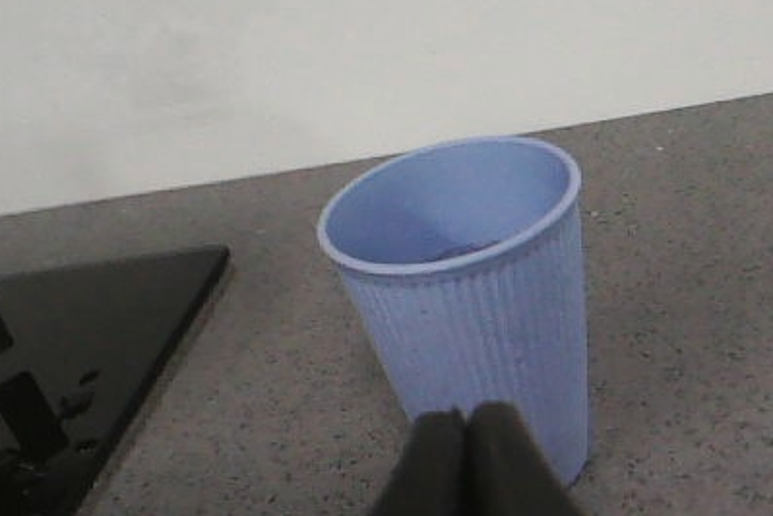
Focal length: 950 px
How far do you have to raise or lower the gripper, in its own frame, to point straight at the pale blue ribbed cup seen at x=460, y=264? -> down: 0.03m
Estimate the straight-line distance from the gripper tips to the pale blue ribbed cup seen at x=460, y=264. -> 0.14m
